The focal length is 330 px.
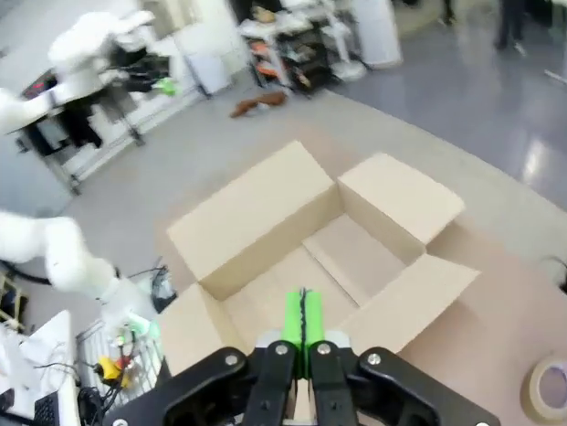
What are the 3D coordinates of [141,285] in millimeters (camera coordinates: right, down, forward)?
(-473, 239, 993)

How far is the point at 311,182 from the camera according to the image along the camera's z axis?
0.67 m

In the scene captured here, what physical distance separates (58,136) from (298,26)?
2897 millimetres

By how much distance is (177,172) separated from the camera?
2.91 metres

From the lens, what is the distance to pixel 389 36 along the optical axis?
277.9 centimetres

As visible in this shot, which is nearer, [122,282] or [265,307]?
[265,307]

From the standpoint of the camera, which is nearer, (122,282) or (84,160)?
(122,282)

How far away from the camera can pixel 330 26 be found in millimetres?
2815

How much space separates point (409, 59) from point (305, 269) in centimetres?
317.8

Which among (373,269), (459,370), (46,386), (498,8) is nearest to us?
(459,370)

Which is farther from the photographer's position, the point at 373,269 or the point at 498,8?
the point at 498,8

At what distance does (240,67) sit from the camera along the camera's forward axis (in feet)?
13.84

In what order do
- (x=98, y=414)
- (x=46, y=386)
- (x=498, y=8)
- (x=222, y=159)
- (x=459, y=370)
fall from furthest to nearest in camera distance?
(x=498, y=8), (x=222, y=159), (x=46, y=386), (x=98, y=414), (x=459, y=370)

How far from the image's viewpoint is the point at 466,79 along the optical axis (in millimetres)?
2455

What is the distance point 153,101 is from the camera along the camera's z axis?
3763mm

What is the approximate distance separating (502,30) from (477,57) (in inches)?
20.66

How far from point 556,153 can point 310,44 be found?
2.37 m

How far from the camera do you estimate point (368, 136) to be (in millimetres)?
2323

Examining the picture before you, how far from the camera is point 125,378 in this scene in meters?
0.79

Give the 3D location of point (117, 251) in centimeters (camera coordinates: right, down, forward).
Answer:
(-136.1, 31.2, 242.1)

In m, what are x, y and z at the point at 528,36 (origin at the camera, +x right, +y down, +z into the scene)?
(2.952, -2.162, 2.709)

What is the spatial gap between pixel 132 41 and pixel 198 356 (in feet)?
1.98

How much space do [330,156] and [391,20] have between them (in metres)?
2.69
